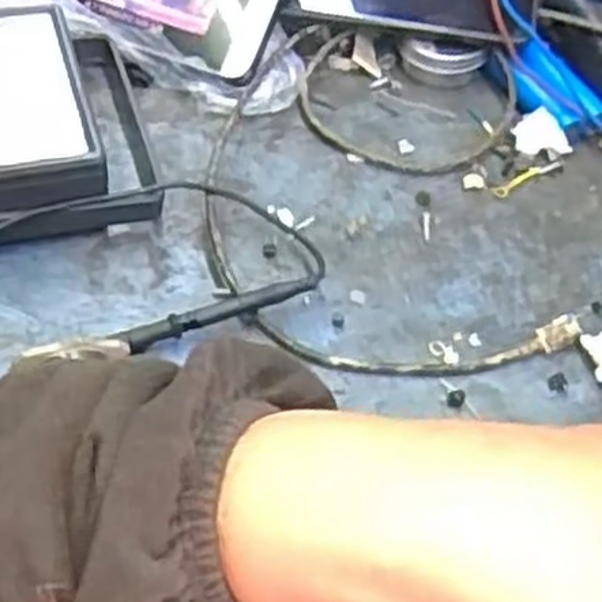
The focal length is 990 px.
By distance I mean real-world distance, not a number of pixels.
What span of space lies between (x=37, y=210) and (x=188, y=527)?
0.771ft

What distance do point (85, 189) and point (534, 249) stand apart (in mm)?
213

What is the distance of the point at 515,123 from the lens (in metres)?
0.517

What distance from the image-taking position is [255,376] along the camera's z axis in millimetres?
262

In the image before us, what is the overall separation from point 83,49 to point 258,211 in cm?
14.0

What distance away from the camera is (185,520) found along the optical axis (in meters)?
0.225

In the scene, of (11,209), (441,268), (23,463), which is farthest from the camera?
(441,268)

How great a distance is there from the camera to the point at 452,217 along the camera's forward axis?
1.586 feet

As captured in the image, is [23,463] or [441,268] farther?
[441,268]

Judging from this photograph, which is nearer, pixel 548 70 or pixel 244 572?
pixel 244 572

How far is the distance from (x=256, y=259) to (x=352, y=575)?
25.4 cm

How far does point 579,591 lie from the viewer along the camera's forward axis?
206 mm

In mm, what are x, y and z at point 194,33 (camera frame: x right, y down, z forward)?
(-57, -142, 514)

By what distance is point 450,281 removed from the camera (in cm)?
45.7

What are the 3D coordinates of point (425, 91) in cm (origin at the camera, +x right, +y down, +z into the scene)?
(7.0, -11.7, 54.7)

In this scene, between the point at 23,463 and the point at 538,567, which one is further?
the point at 23,463

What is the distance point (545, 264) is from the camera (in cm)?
47.0

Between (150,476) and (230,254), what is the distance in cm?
24.7

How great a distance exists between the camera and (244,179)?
0.487 metres

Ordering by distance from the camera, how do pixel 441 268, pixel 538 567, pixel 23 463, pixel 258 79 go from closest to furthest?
pixel 538 567
pixel 23 463
pixel 441 268
pixel 258 79

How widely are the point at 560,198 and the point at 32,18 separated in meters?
0.280

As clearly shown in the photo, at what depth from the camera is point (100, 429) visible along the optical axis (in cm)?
22.9

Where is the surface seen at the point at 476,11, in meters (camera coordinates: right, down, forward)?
(0.095, -0.157, 0.529)
